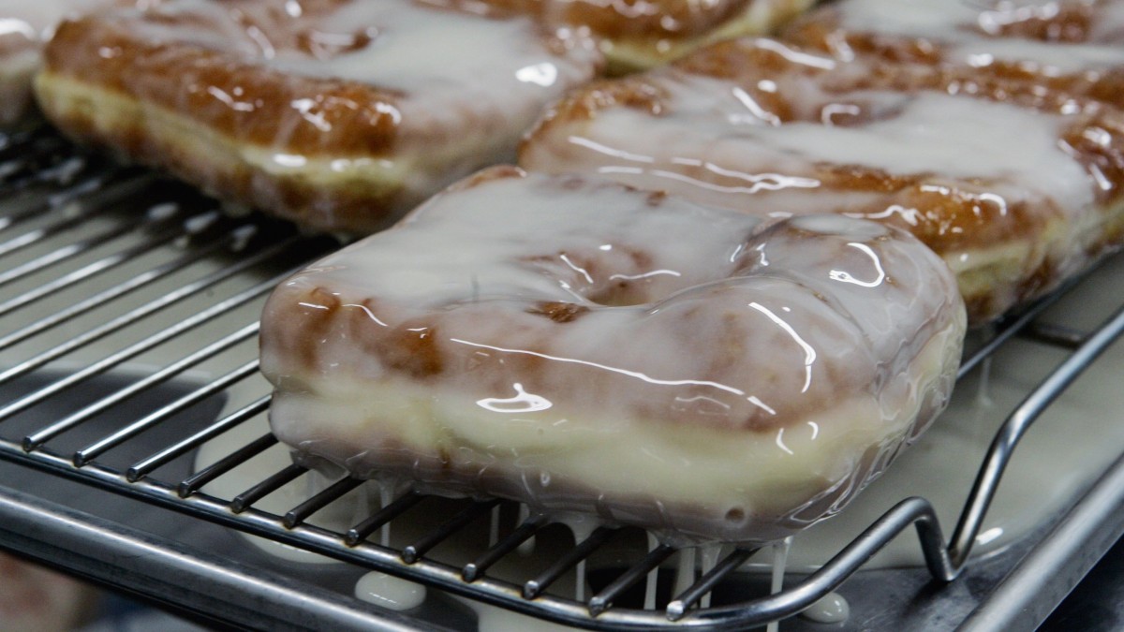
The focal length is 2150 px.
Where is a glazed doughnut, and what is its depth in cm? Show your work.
Position in the image: (614, 353)
Opposite edges: (260, 347), (952, 364)
Size in pixels = sqrt((952 - 260)^2 + (364 - 347)^2) = 692 px
Physical size: about 10.0 cm
Depth = focal length * physical size / size in pixels = 2150 * 10.0 / 692 = 31.1 cm
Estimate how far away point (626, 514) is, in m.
0.30
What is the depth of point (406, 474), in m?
0.32
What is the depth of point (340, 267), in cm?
33.0
